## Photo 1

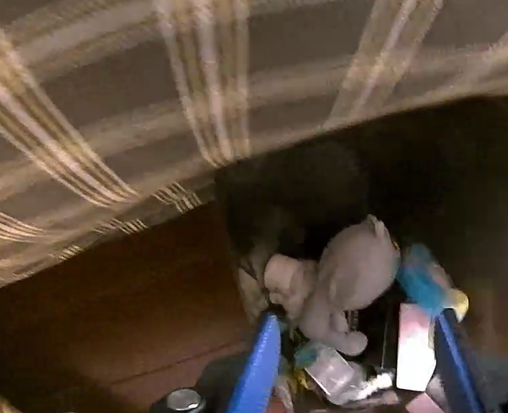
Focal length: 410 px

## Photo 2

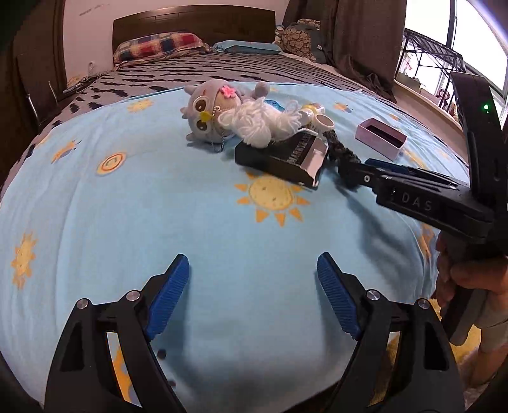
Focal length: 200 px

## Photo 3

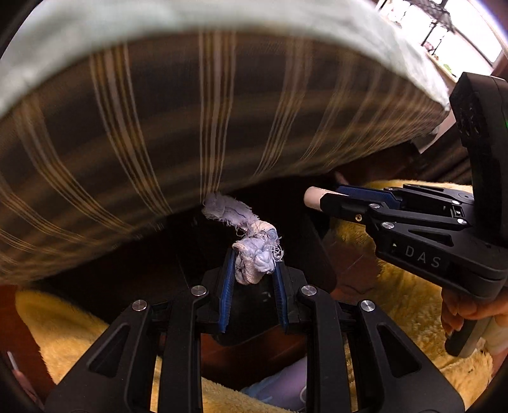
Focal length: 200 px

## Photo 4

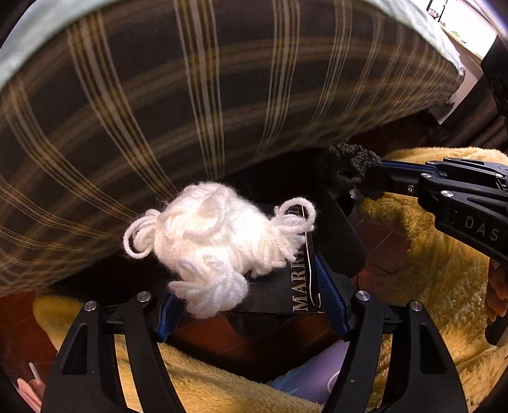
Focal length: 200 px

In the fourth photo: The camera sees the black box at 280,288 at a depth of 9 cm.
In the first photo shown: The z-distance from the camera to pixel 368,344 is 34 cm.
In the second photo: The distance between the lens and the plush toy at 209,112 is 19 cm.
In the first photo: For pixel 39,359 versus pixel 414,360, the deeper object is pixel 39,359.
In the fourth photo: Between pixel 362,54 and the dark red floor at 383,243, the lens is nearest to pixel 362,54.
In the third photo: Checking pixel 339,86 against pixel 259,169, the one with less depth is pixel 339,86.
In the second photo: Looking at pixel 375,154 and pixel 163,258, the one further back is pixel 375,154.
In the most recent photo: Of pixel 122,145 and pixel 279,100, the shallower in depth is pixel 122,145.
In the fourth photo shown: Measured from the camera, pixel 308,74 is 9 cm away.
